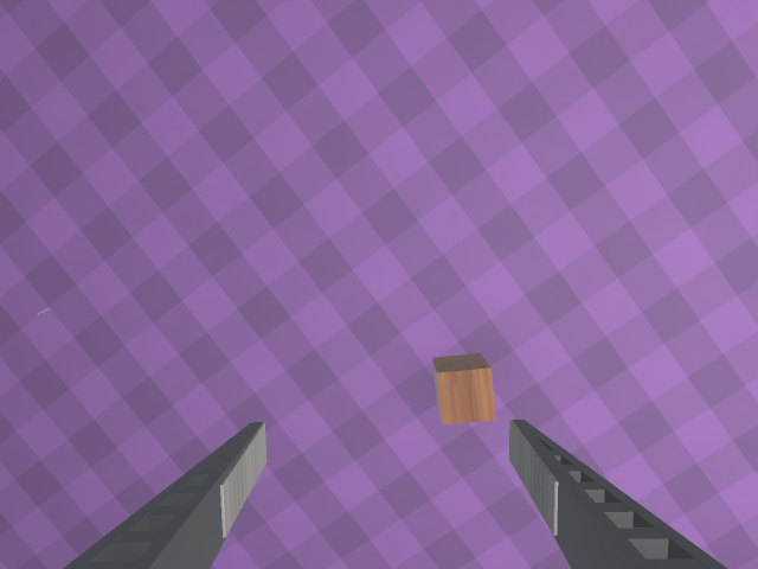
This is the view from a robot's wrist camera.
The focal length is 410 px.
Lateral shift needed to align the end effector with the block?
1: 3.7 centimeters to the left 2: 3.7 centimeters to the right
2

How far must the arm move sideways so the gripper is aligned with point (8, 531)?
1: 22.7 centimeters to the right 2: 22.7 centimeters to the left
2

Would point (757, 172) remain out ahead of the end effector after it moves 10 centimeters forward?
1: Yes 2: No
2

Left/right offset of point (7, 292) with respect to the end effector?
1: 21.3 centimeters to the left 2: 21.3 centimeters to the right
1

